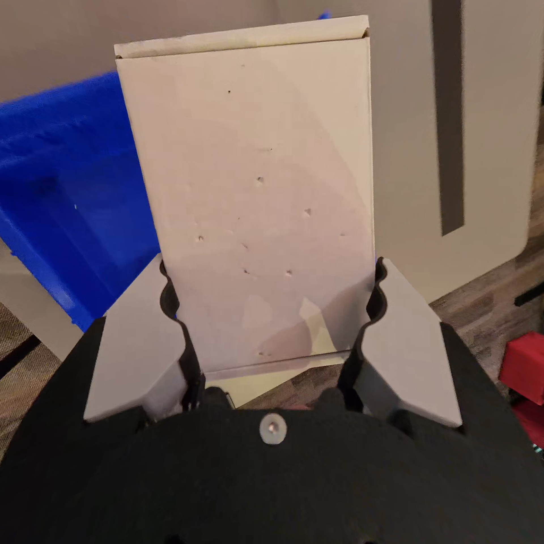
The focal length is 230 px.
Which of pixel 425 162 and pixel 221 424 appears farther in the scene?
pixel 425 162

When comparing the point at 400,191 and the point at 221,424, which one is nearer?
the point at 221,424

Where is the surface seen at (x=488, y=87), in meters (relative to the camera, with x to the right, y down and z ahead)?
(0.301, -0.256, 0.317)

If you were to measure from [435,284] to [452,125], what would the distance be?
247mm

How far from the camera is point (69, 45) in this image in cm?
19.8

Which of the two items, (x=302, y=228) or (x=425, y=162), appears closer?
(x=302, y=228)

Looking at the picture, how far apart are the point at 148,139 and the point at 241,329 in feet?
0.314

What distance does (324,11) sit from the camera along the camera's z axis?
240 millimetres

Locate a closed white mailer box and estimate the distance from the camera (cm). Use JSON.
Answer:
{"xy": [250, 176], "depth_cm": 10.2}

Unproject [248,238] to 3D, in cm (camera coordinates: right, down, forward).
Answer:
(-1.1, -1.6, 10.8)

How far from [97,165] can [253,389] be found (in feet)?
1.179

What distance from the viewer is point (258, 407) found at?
132.2 centimetres

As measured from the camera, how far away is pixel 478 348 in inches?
67.60

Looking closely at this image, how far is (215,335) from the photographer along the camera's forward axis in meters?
0.118

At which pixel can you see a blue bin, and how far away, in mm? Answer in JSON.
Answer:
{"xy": [65, 188], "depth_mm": 226}

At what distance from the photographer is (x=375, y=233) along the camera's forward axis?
0.341 metres

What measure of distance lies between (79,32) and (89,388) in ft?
0.980

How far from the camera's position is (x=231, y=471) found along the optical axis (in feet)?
0.143

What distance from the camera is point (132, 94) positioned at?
0.093 metres
